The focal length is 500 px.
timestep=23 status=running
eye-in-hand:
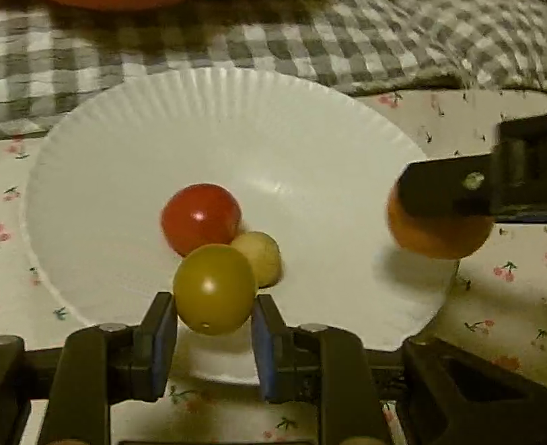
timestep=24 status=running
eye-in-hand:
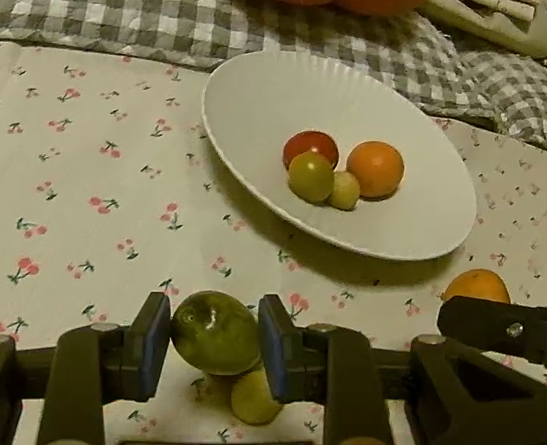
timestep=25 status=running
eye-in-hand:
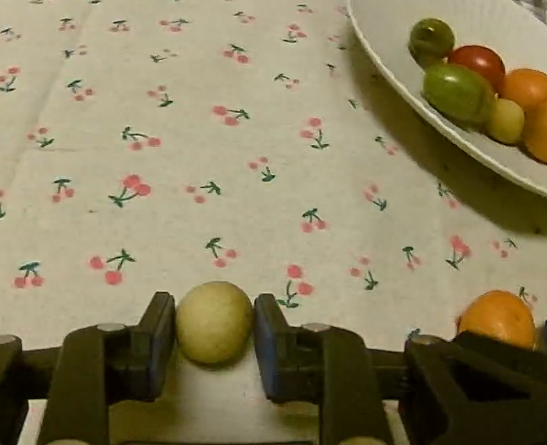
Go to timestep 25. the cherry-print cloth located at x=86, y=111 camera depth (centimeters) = 21.4
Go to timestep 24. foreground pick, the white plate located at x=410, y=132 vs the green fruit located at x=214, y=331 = green fruit
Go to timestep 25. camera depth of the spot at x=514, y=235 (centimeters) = 24.0
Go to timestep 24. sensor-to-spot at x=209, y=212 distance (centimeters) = 29.9
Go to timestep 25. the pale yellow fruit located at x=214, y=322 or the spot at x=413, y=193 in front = pale yellow fruit located at x=214, y=322
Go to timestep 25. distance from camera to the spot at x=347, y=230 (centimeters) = 21.4
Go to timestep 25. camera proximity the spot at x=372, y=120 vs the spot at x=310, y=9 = spot at x=372, y=120
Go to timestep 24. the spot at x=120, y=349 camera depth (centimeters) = 10.6
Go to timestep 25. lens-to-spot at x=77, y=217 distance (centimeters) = 18.4
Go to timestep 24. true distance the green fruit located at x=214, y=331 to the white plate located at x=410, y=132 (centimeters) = 30.5
